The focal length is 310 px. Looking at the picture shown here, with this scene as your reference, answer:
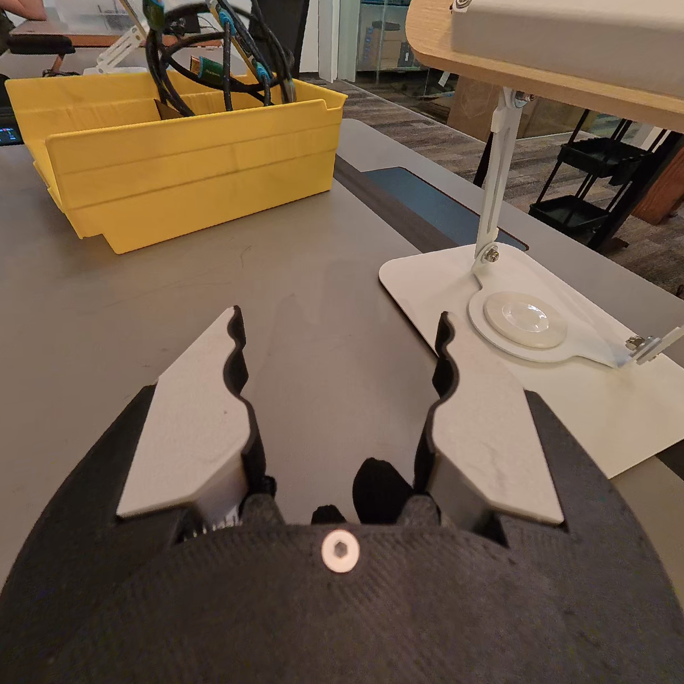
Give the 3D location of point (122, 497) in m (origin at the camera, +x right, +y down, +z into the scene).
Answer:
(-0.043, 0.030, 0.061)

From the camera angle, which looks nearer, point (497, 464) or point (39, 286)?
point (497, 464)

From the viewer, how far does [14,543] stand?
14.4 centimetres

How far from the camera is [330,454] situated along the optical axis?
179 mm

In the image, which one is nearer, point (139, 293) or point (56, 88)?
point (139, 293)

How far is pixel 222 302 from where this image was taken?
259 millimetres

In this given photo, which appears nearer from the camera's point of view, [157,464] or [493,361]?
[157,464]

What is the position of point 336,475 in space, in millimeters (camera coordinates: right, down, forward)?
(-3, 73, 172)

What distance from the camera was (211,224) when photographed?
0.335 meters

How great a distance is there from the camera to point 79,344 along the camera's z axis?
0.730ft

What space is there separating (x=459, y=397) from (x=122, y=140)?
31.4 centimetres

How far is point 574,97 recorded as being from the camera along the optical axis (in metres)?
0.139

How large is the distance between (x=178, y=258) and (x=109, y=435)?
0.879ft

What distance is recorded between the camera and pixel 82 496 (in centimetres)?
6.1

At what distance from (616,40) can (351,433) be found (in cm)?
20.7

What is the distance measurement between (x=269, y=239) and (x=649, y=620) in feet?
1.118

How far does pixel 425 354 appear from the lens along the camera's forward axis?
23.2 centimetres

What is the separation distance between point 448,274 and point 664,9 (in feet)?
0.645

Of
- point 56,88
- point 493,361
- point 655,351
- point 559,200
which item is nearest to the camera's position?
point 493,361

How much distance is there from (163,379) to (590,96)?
0.203 metres

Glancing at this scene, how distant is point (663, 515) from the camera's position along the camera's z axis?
0.547 ft

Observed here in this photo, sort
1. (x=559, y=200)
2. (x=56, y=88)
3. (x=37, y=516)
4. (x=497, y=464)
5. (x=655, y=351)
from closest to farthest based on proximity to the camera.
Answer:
(x=497, y=464)
(x=37, y=516)
(x=655, y=351)
(x=56, y=88)
(x=559, y=200)

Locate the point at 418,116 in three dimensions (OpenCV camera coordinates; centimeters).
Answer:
(83.3, -245.1, 332.5)
